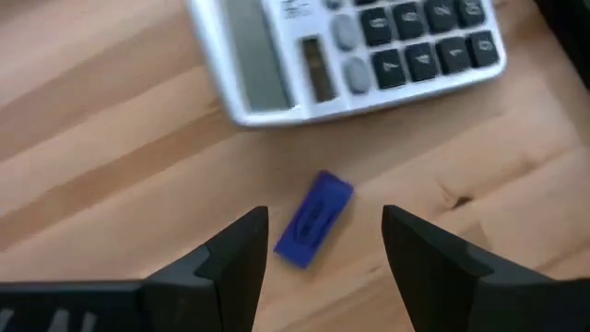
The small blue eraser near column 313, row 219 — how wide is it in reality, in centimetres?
2.0 cm
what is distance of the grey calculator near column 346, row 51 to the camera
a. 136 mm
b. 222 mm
a. 136 mm
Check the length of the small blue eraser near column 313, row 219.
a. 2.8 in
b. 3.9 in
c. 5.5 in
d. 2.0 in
d. 2.0 in
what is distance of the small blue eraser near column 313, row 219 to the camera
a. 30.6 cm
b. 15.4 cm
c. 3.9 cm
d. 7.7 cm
b. 15.4 cm
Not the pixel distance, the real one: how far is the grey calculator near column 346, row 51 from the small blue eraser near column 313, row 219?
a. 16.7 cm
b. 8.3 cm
b. 8.3 cm
